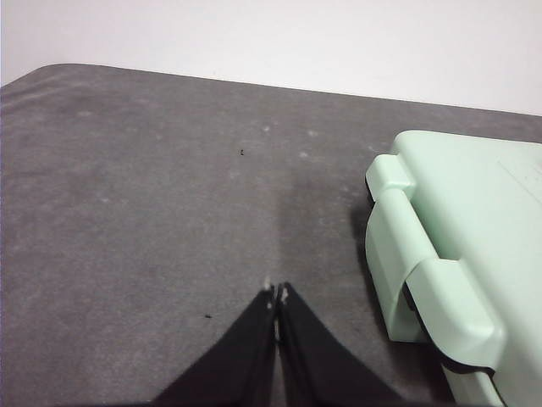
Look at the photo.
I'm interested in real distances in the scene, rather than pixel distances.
**Question:** What distance is there between the spot at pixel (246, 366) and the spot at pixel (188, 165)? Answer in a sentence.
**Answer:** The distance of the spot at pixel (246, 366) from the spot at pixel (188, 165) is about 14.1 inches.

**Question:** Quick check: how far is the spot at pixel (443, 106) from the spot at pixel (480, 340)? Answer in a sentence.
**Answer:** As the crow flies, the spot at pixel (443, 106) to the spot at pixel (480, 340) is 24.6 inches.

**Question:** Is the spot at pixel (480, 340) further back in the scene than the spot at pixel (246, 366)?
**Answer:** yes

**Question:** What's the depth of the spot at pixel (188, 165) in this frame? Answer in a sentence.
**Answer:** Relative to the camera, the spot at pixel (188, 165) sits at a depth of 16.3 inches.

**Question:** Which is the more distant of the spot at pixel (485, 135) and the spot at pixel (64, 393)? Answer in a sentence.
**Answer:** Between the spot at pixel (485, 135) and the spot at pixel (64, 393), the greater distance from the camera belongs to the spot at pixel (485, 135).

**Question:** I need to know if the spot at pixel (45, 185) is closer than 8.8 inches to the camera.
**Answer:** no

**Question:** The spot at pixel (443, 106) — depth? Answer in a sentence.
**Answer:** The z-distance from the camera to the spot at pixel (443, 106) is 27.8 inches.

**Question:** how far is the spot at pixel (485, 135) from the spot at pixel (45, 185) in real life
Answer in a sentence.
**Answer:** Between the spot at pixel (45, 185) and the spot at pixel (485, 135), the distance is 23.6 inches.

